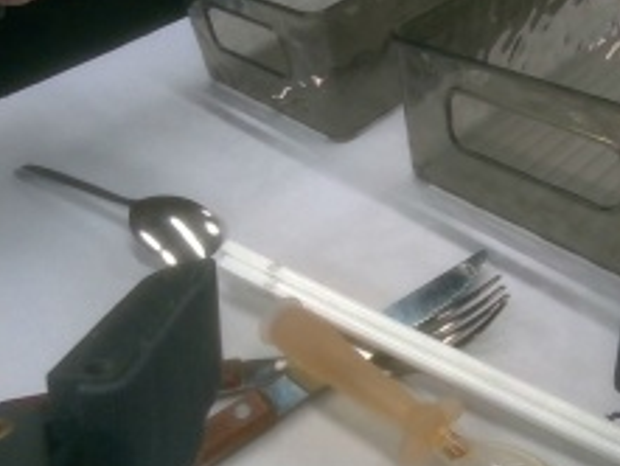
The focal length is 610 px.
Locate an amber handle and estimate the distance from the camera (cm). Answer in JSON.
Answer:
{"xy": [402, 416], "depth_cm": 19.2}

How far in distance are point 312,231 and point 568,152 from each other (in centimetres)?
13.2

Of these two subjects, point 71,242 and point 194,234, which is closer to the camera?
point 194,234

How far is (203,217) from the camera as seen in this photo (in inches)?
12.29

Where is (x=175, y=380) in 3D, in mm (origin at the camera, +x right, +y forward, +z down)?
(-17, 81, 19)

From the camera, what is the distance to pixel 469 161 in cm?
26.7

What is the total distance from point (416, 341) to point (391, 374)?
0.65 inches

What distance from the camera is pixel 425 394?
0.216m

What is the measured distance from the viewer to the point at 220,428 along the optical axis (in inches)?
8.32

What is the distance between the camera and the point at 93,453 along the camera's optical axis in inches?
2.66

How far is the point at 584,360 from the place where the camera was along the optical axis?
0.689 ft

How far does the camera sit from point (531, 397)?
19.6 centimetres

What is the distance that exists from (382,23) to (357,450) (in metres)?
0.225

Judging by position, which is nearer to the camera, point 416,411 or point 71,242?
point 416,411

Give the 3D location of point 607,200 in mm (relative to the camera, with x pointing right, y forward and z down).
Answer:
(110, 217, -12)

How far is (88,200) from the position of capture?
14.25 inches

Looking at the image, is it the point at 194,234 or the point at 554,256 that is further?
the point at 194,234

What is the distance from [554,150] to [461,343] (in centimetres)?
12.9
